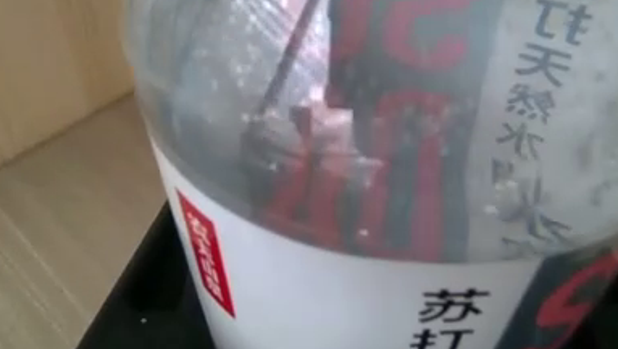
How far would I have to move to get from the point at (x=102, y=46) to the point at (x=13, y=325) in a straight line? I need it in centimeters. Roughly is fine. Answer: Measured in 3D, the distance from the point at (x=102, y=46) to the point at (x=13, y=325) is 24 cm.
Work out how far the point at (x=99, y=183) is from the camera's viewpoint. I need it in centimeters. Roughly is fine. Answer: In this image, the depth of the point at (x=99, y=183) is roughly 43 cm.
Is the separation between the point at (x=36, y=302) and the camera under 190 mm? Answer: No.
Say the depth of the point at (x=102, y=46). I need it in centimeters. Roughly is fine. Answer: The estimated depth of the point at (x=102, y=46) from the camera is 45 cm.
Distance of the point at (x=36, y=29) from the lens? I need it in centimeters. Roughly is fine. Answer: The z-distance from the camera to the point at (x=36, y=29) is 41 cm.
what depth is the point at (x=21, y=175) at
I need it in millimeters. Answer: In this image, the depth of the point at (x=21, y=175) is roughly 427 mm.
